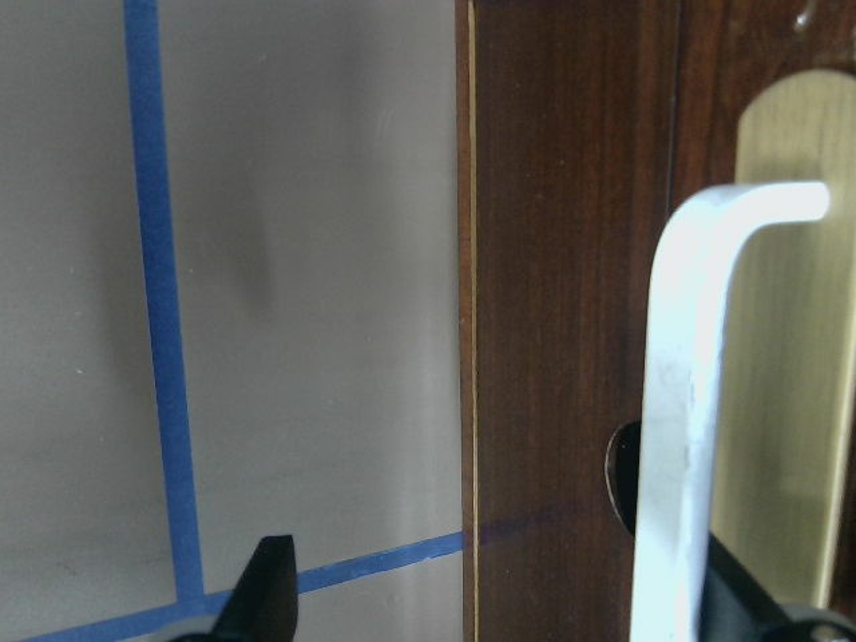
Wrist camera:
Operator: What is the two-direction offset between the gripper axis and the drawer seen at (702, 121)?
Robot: The horizontal and vertical correction to target the drawer is 2in right and 4in up.
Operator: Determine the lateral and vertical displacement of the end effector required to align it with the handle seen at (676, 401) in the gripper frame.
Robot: The lateral and vertical move bringing the gripper in line with the handle is 1in right and 2in up.
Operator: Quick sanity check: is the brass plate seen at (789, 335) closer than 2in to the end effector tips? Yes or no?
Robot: no
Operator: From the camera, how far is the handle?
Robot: The handle is at a depth of 5in.
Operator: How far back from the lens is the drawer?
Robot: The depth of the drawer is 6in.
